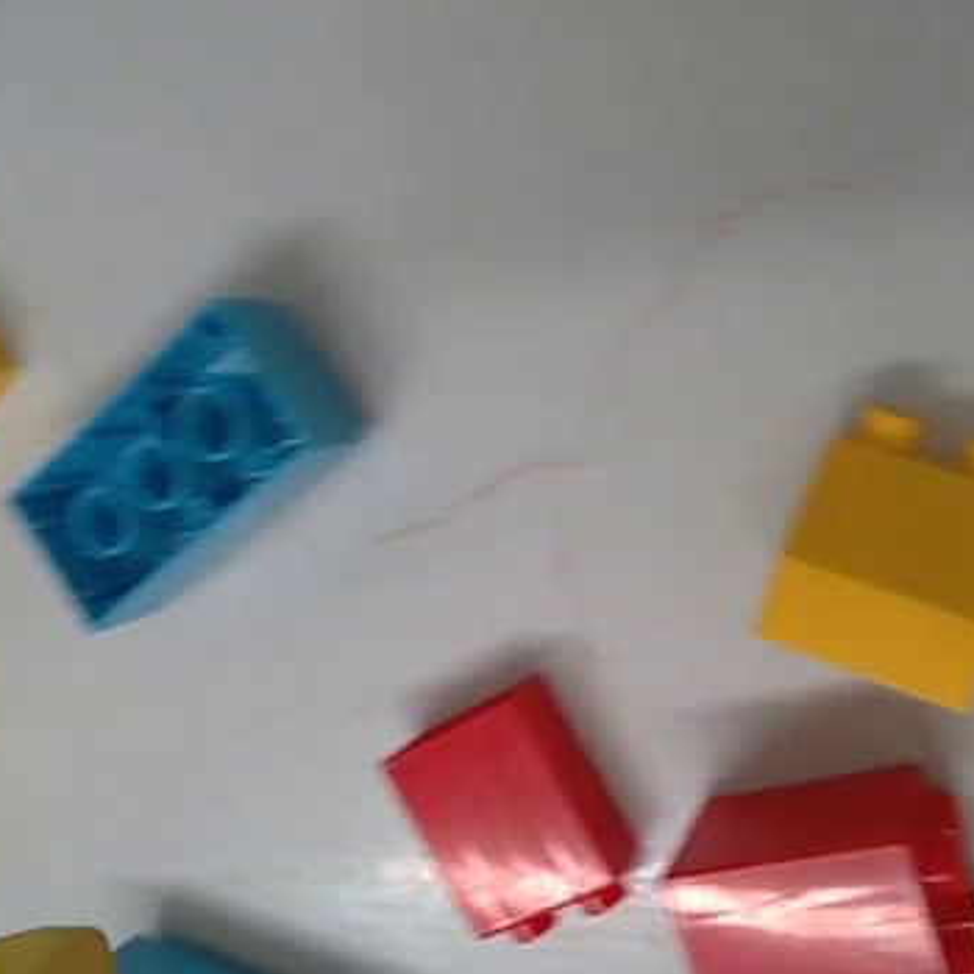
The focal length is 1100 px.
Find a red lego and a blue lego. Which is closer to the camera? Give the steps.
Red lego: at (822, 900), depth ≈ 16.1 cm
Blue lego: at (226, 427), depth ≈ 19.6 cm
Depths: 16.1 < 19.6
Closer to the camera: red lego
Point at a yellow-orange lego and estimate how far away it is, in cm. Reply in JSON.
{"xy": [908, 546], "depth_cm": 15.1}
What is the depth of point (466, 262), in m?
0.192
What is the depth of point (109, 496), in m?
0.203
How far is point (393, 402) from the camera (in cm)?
20.3
